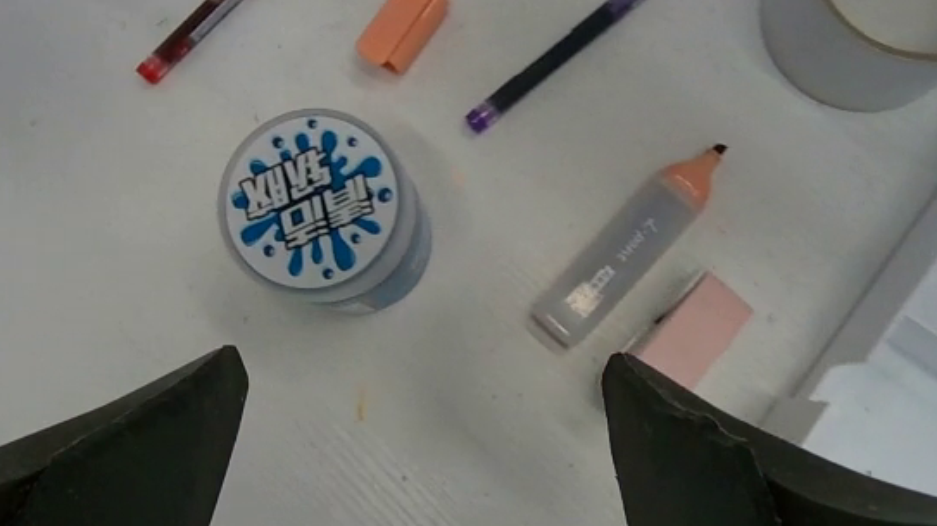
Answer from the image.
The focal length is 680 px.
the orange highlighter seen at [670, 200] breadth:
1.0 inches
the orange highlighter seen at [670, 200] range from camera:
10.5 inches
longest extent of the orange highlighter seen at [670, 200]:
4.1 inches
